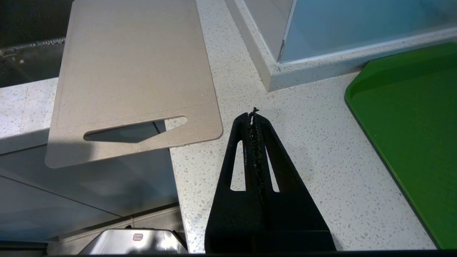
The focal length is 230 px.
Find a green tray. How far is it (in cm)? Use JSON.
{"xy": [400, 96], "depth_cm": 37.1}
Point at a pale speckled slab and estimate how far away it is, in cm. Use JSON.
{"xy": [367, 212], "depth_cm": 28.1}
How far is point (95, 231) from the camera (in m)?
1.034
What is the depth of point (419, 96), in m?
0.371
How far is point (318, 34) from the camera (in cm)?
31.1
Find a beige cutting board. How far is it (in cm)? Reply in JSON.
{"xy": [135, 79], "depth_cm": 37.7}
